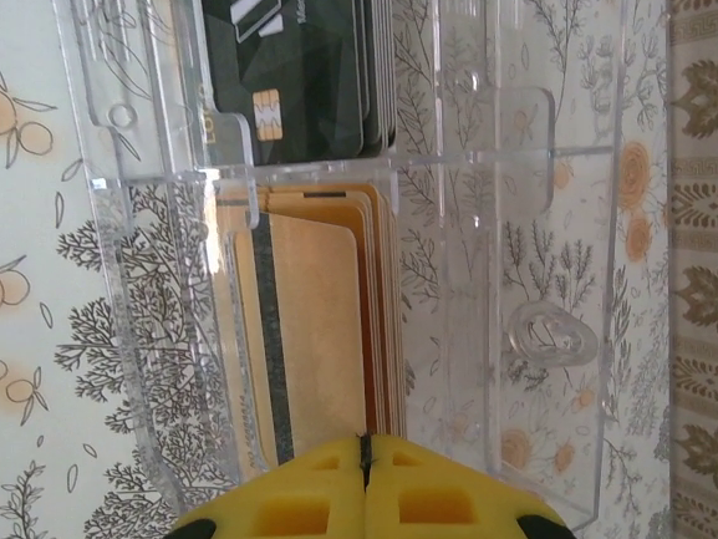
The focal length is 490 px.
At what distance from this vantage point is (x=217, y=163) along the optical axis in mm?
127

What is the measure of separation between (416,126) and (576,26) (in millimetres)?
115

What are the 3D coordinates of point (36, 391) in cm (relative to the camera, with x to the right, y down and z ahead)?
(-9.5, 3.6, 14.1)

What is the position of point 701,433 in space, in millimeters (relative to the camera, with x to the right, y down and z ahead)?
(283, 136, 396)

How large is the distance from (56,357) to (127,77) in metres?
0.09

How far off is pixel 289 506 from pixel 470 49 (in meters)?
0.20

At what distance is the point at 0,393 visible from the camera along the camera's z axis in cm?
13.7

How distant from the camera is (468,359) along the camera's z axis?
0.24 meters

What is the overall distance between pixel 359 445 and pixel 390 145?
60 mm

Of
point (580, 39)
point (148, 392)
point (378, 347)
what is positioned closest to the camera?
point (378, 347)

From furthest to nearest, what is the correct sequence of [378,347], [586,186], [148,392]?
1. [586,186]
2. [148,392]
3. [378,347]

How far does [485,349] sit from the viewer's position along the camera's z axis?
243 mm

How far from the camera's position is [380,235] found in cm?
10.5

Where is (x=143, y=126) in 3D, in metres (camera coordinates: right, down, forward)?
(-0.065, -0.043, 0.146)

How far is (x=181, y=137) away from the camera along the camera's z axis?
0.15 metres

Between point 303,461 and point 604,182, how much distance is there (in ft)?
0.85

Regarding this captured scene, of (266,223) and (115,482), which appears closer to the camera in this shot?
(266,223)

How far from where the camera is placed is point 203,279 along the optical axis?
6.39 inches

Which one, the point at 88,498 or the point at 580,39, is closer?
the point at 88,498

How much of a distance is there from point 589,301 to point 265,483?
260 millimetres

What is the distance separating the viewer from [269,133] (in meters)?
0.12

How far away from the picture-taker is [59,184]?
13.7cm

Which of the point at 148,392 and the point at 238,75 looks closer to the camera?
the point at 238,75
